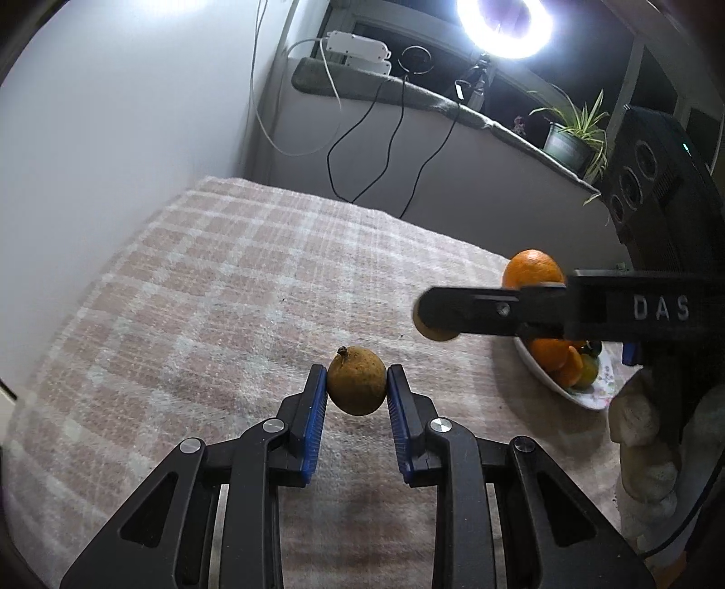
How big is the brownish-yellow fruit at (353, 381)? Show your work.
Actual size ~ 2.4 cm
Edge pixels: (326, 381), (385, 381)
Size in the image = 385 - 326 = 59 px
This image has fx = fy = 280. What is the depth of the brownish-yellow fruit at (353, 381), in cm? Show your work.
Depth = focal length * actual size / size in the image = 280 * 2.4 / 59 = 11.4 cm
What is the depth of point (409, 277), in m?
0.261
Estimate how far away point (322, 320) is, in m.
0.194
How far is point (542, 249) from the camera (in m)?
0.666
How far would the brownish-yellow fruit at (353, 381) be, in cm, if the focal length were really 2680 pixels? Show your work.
Depth = focal length * actual size / size in the image = 2680 * 2.4 / 59 = 109.0 cm
